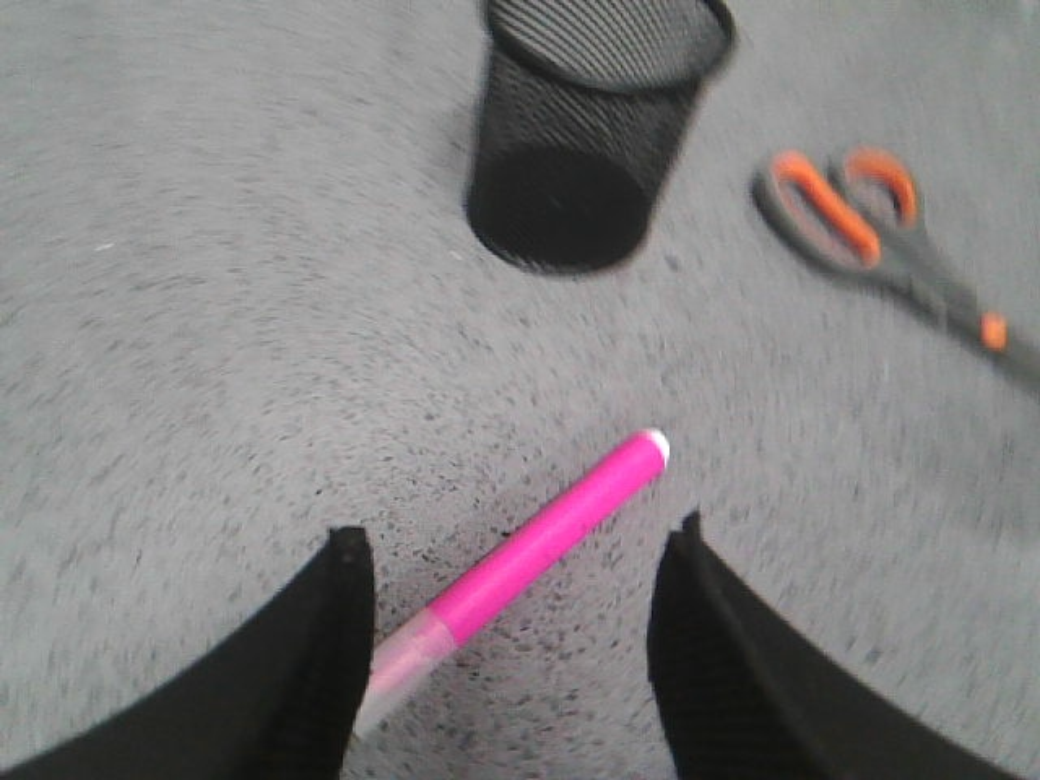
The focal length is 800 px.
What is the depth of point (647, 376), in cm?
30.4
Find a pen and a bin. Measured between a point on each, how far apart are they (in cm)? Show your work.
Pen: at (537, 563), depth ≈ 24.7 cm
Bin: at (592, 121), depth ≈ 26.0 cm
Difference across the image ≈ 14.1 cm
Depth difference = 26.0 − 24.7 = 1.3 cm
Straight-line distance = √(difference across the image² + depth difference²) = √(14.1² + 1.3²) = 14.2 cm
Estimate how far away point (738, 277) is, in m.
0.337
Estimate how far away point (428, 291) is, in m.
0.317
